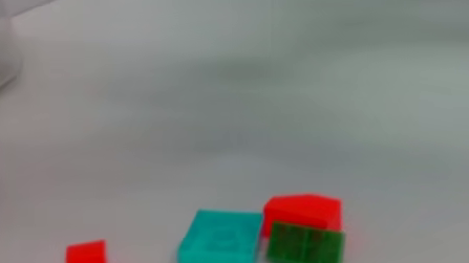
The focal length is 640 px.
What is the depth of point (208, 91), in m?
0.469
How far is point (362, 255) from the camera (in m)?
0.281
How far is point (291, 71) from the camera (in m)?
0.503
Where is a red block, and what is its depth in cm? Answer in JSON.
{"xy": [315, 211], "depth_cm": 28.6}
